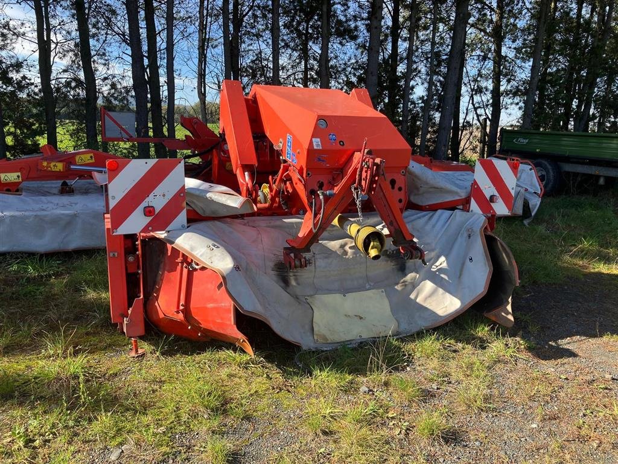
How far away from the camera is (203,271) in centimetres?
302

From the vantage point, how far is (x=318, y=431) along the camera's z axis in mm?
2363

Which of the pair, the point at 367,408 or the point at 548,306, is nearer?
the point at 367,408

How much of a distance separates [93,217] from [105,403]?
10.2ft

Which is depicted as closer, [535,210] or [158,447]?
[158,447]

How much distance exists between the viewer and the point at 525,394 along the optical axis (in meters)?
2.73

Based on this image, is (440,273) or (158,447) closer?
(158,447)

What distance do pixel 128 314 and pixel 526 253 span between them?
4.57m

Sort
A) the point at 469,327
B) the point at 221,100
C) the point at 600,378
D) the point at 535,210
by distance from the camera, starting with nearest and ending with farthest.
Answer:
1. the point at 600,378
2. the point at 469,327
3. the point at 221,100
4. the point at 535,210

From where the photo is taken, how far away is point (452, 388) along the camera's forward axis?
279cm

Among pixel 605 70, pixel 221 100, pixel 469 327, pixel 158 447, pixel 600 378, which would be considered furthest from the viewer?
pixel 605 70

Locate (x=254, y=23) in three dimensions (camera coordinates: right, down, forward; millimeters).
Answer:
(-1736, -6608, 14930)

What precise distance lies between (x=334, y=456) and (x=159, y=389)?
111 cm

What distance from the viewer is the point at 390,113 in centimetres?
1605

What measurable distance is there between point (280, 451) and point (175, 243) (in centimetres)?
146

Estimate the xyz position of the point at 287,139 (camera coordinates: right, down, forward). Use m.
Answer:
(-0.16, -0.69, 3.54)

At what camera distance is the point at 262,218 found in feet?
12.7

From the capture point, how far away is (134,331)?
126 inches

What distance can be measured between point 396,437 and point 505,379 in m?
0.97

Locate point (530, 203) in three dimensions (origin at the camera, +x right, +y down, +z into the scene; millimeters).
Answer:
(3541, -449, 7520)

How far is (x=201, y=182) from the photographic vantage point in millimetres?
3893

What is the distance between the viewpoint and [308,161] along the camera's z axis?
10.5 feet

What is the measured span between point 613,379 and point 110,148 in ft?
43.0
